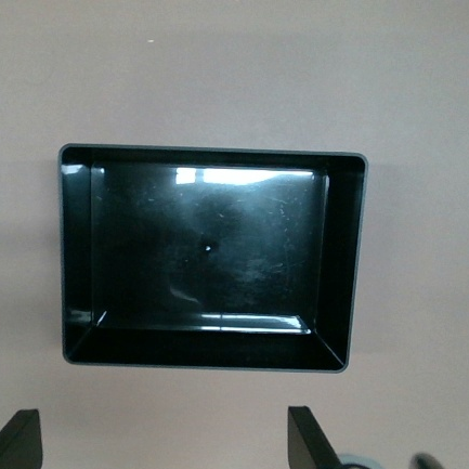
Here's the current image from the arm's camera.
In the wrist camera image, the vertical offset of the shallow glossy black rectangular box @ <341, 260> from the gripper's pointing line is 0.9in up.
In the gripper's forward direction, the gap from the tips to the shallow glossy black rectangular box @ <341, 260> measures 13.0in.
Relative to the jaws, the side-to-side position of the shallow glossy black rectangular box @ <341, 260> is 7.4in to the right.
